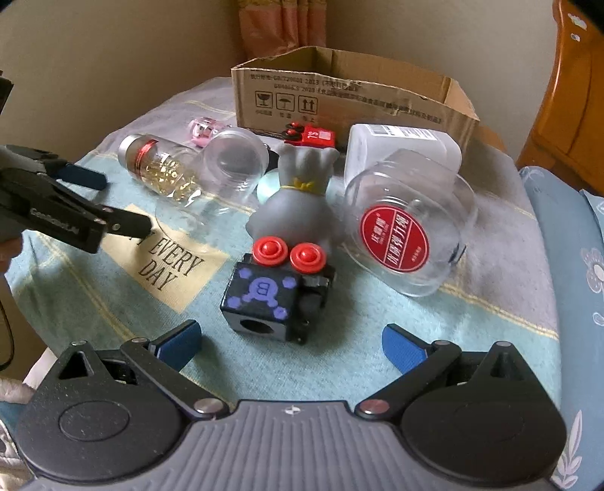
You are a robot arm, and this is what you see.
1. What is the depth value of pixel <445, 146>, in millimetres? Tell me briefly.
The camera sees pixel <445, 146> at a depth of 177 mm.
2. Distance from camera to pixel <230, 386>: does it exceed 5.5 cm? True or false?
True
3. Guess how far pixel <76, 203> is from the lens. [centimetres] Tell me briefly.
The distance between the lens and pixel <76, 203> is 13.7 cm.
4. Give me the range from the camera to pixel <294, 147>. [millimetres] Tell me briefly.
Looking through the camera, pixel <294, 147> is about 154 mm away.
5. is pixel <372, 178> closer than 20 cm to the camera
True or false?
True
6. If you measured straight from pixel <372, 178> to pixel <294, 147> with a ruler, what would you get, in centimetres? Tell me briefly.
In the real scene, pixel <372, 178> and pixel <294, 147> are separated by 4.8 cm, point to point.
